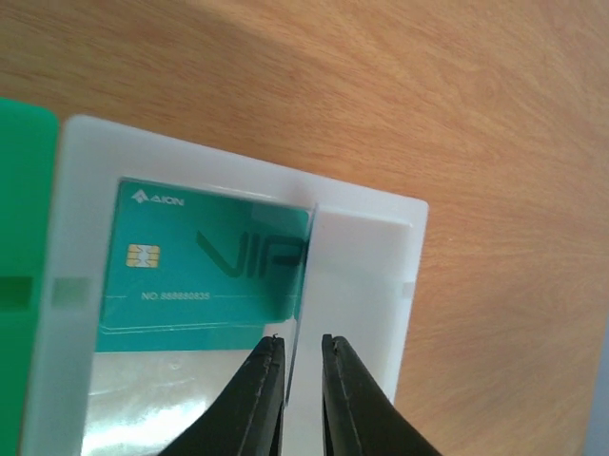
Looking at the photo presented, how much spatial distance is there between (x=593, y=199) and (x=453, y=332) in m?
0.346

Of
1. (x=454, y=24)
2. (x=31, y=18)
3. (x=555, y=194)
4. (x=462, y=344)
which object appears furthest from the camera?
(x=555, y=194)

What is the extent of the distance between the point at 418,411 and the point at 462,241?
0.478 feet

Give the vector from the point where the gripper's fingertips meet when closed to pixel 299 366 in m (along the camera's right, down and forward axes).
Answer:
(-0.002, 0.031, 0.075)

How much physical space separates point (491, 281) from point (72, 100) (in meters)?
0.356

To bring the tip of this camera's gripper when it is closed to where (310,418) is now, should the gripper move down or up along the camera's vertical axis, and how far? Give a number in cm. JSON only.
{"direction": "down", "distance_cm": 5.2}

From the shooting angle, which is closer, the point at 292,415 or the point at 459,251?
the point at 292,415

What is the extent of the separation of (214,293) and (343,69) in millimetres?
142

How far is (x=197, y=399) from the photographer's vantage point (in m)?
0.181

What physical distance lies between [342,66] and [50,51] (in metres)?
0.140

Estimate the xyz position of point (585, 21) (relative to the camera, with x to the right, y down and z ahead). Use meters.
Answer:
(0.312, -0.224, 0.407)

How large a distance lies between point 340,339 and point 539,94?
386 mm

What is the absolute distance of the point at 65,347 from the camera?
76 millimetres

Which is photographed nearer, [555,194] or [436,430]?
[436,430]

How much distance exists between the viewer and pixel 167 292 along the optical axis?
14.5 centimetres

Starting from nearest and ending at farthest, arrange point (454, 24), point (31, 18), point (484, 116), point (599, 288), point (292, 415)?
point (31, 18)
point (292, 415)
point (454, 24)
point (484, 116)
point (599, 288)

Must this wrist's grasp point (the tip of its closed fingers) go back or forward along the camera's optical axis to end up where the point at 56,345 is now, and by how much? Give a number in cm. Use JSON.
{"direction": "back", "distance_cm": 2.0}

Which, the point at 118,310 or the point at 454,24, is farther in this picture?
the point at 454,24

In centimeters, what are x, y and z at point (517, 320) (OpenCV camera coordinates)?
(23.4, 10.4, 40.1)

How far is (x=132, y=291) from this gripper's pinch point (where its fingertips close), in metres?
0.077

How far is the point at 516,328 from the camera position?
1.317 feet

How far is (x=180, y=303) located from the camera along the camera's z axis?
0.150m

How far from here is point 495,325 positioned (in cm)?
37.0

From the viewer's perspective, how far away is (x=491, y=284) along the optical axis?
353mm

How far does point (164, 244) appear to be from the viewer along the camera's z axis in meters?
0.140

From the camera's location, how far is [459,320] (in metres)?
0.325

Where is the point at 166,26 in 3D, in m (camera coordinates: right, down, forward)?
(-0.056, -0.082, 0.151)
